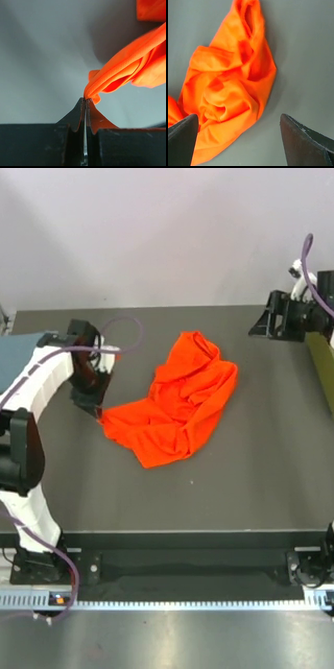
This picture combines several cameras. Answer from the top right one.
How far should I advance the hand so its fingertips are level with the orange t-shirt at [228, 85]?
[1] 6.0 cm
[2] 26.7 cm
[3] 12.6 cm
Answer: 3
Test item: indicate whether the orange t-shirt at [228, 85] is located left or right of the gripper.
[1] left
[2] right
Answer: 1
